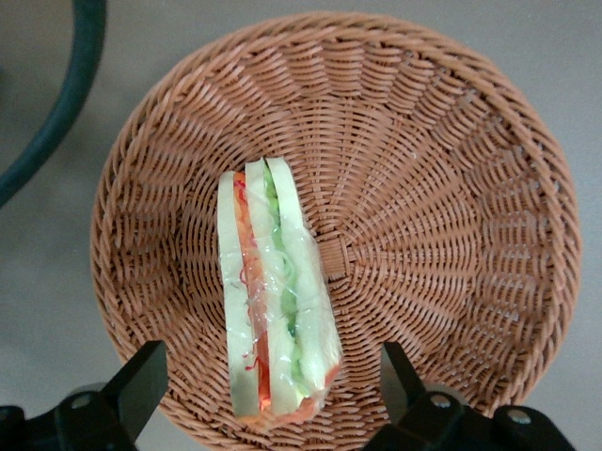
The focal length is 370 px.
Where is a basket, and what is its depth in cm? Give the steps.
Pixel: (434, 178)
Endpoints: (96, 293), (566, 166)
Span in pixels = sqrt((566 - 96)^2 + (293 - 166)^2) = 487 px
Real span: about 28.8 cm
Distance from the camera = focal length * real span / span in pixels = 370 * 28.8 / 487 = 21.9 cm
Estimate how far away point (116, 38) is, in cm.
25.5
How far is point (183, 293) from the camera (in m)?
0.274
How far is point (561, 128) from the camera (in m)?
0.248
